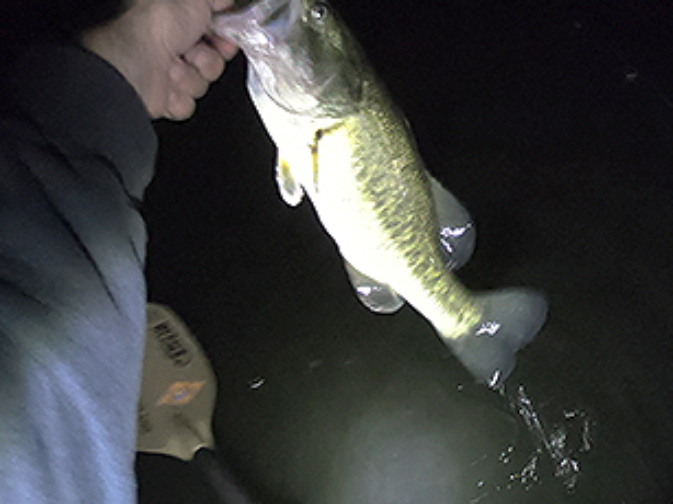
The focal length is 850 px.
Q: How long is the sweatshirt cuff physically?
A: 110 mm.
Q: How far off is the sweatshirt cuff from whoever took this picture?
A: 528 mm.
